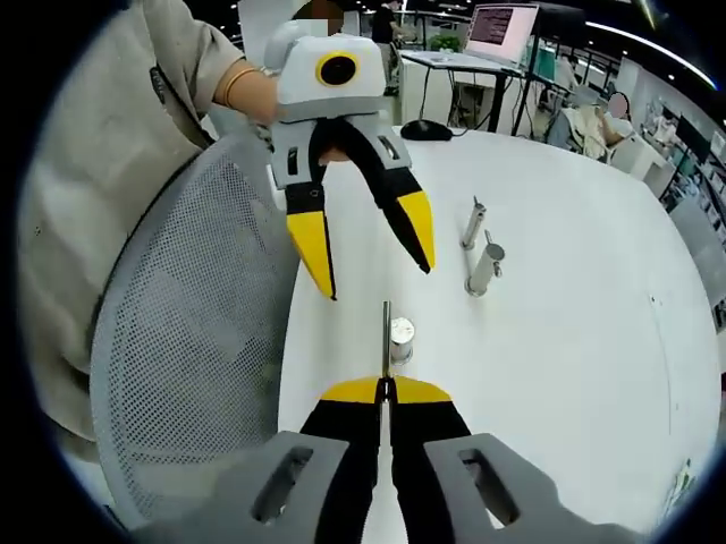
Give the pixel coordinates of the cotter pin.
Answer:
(386, 331)

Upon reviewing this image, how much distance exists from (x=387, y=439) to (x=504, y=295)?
7.49 inches

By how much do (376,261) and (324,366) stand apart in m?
0.128

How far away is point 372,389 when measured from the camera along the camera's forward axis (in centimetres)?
9.5

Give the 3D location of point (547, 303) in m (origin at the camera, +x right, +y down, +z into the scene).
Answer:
(0.197, 0.035, 0.230)

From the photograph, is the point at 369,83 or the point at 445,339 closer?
the point at 369,83

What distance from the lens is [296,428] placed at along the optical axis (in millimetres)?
174

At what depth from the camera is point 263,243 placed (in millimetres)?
260

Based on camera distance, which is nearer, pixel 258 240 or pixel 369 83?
pixel 369 83

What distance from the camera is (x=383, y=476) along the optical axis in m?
0.149

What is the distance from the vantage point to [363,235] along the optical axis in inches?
11.61

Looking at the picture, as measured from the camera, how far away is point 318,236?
0.398ft

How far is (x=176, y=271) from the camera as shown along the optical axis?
0.160 metres

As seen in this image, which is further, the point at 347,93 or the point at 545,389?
the point at 545,389

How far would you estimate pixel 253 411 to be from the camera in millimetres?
198

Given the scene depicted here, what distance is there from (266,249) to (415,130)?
374 millimetres

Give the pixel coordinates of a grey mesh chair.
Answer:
(193, 339)

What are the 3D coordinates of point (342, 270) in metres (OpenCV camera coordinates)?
(-0.042, -0.003, 0.267)

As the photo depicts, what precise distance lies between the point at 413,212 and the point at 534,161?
472mm
